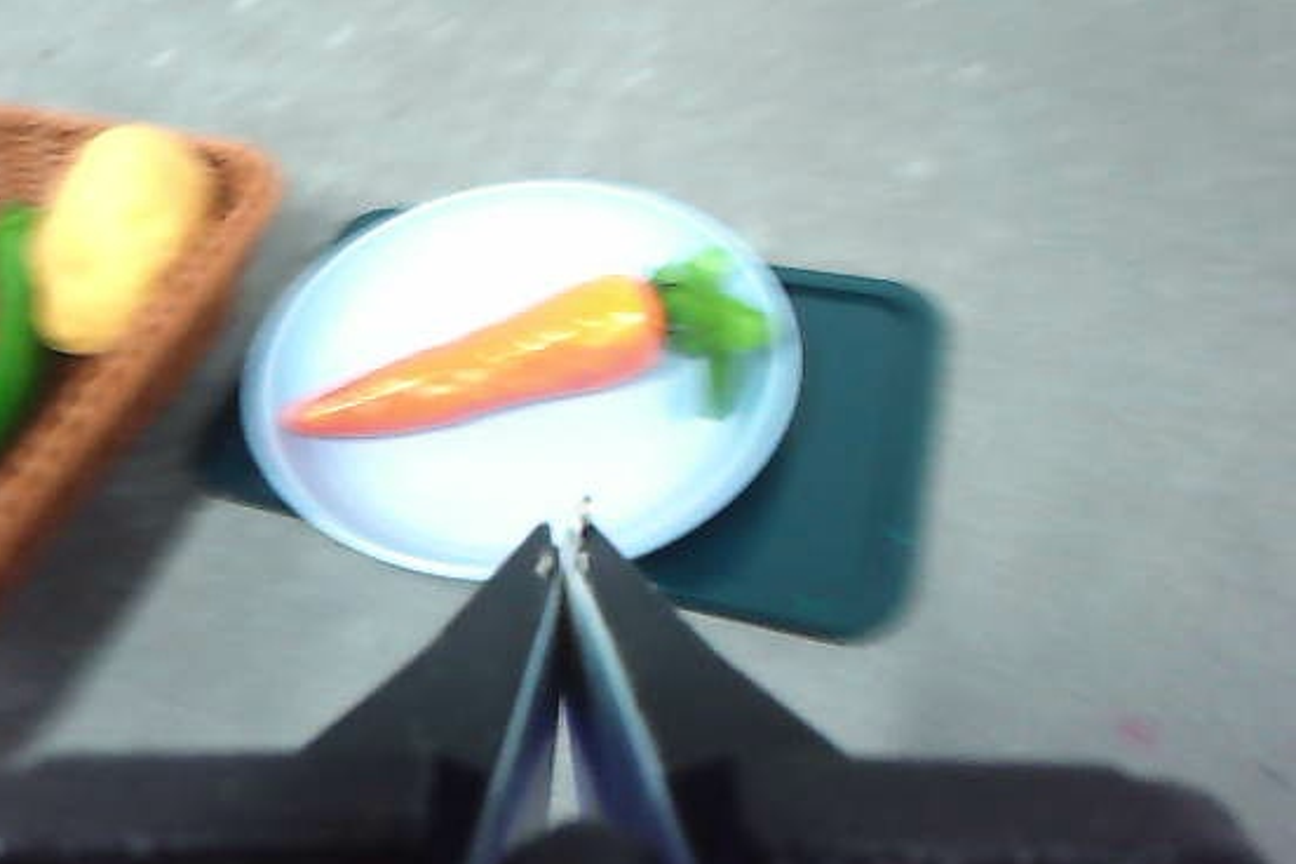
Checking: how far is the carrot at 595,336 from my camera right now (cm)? The camera is separated from the carrot at 595,336 by 38.5 cm.
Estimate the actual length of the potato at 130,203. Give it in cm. The span of the potato at 130,203 along its longest direction is 9.6 cm.
